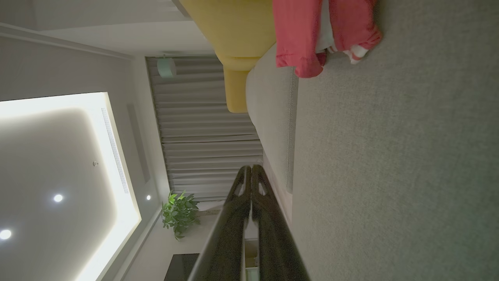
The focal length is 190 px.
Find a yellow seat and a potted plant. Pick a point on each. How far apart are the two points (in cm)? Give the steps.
Yellow seat: at (234, 27), depth ~ 65.4 cm
Potted plant: at (179, 212), depth ~ 332.0 cm
Difference across the image ~ 183.9 cm
Depth difference = 332.0 - 65.4 = 266.6 cm
Distance = sqrt(difference across the image**2 + depth difference**2) = sqrt(183.9**2 + 266.6**2) = 323.9 cm
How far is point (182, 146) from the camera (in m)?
3.812
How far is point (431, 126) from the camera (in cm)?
10.9
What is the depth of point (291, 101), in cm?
56.8
